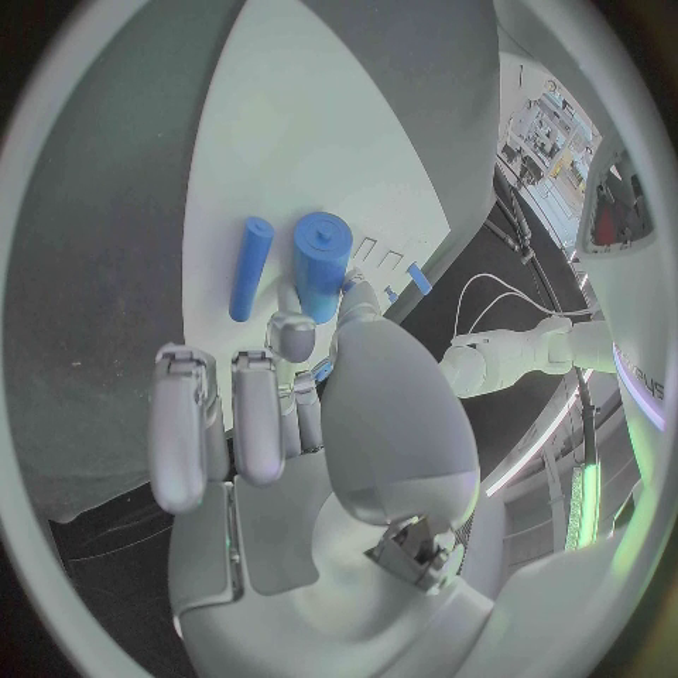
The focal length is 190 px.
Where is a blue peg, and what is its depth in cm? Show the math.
Position in the image: (250, 270)
Endpoints: (240, 320), (261, 219)
Span in the image = √((261 - 240)² + (320 - 219)²) = 103 px
Physical span ≈ 5.1 cm
Distance = focal length × physical span / span in the image = 190 × 5.1 / 103 = 9.4 cm
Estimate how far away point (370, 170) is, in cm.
10.4
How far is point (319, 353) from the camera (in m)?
0.318
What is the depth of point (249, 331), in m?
0.144
